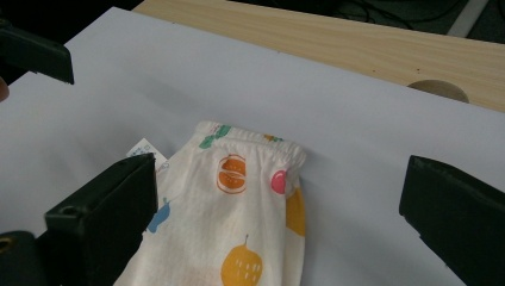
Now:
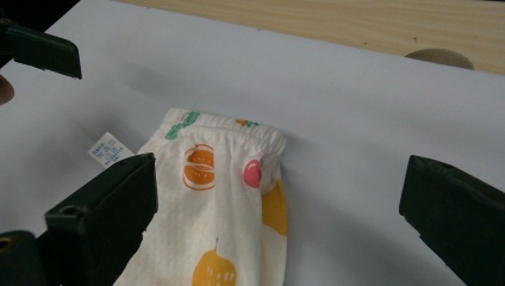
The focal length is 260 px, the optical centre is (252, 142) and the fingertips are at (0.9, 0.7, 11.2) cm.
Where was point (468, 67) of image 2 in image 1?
[463, 99]
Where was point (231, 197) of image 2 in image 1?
[261, 201]
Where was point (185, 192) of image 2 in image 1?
[219, 194]
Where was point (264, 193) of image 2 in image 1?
[286, 199]
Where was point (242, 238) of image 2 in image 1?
[269, 236]
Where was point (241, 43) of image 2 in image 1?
[262, 64]
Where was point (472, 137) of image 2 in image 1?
[464, 161]
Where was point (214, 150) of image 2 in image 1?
[246, 160]
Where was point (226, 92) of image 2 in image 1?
[249, 108]
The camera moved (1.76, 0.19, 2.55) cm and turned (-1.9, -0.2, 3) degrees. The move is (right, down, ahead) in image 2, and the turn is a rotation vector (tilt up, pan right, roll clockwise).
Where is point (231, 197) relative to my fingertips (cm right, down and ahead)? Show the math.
In image 1: (261, 201)
Lens distortion: small
Without the rotation = (261, 201) rotated by (1.9, 0.2, -3) degrees = (265, 191)
Shift in x = 265 − 231 = 34 px
Pixels from centre = 265 − 252 = 13 px
Depth = (focal length × move right − pixels from centre × move ahead) ÷ shift = (260 × 1.76 − 13 × 2.55) ÷ 34 = (457.6 − 33.15) ÷ 34 = 424.45 ÷ 34 = 12.5 cm
Right of the camera = (x − centre x) × depth ÷ focal length = (231 − 252) × 12.5 ÷ 260 = -1.0 cm
Down from the camera = (y − centre y) × depth ÷ focal length = (197 − 142) × 12.5 ÷ 260 = 2.6 cm
From the fingertips = (right, down, depth) − fingertips = (-1.0, 2.6, 12.5) − (0.9, 0.7, 11.2) = (-1.9, 1.9, 1.3) cm
Between the fingers? no
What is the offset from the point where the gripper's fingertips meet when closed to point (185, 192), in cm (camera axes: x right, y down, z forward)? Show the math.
In image 1: (219, 194)
Lens distortion: small
Without the rotation = (219, 194) rotated by (1.9, 0.2, -3) degrees = (223, 187)
Shift in x = 223 − 185 = 38 px
Pixels from centre = 223 − 252 = -29 px
Depth = (focal length × move right − pixels from centre × move ahead) ÷ shift = (260 × 1.76 − (-29) × 2.55) ÷ 38 = (457.6 − (-73.95)) ÷ 38 = 531.55 ÷ 38 = 14.0 cm
Right of the camera = (x − centre x) × depth ÷ focal length = (185 − 252) × 14.0 ÷ 260 = -3.6 cm
Down from the camera = (y − centre y) × depth ÷ focal length = (192 − 142) × 14.0 ÷ 260 = 2.7 cm
From the fingertips = (right, down, depth) − fingertips = (-3.6, 2.7, 14.0) − (0.9, 0.7, 11.2) = (-4.5, 2.0, 2.8) cm
Between the fingers? no
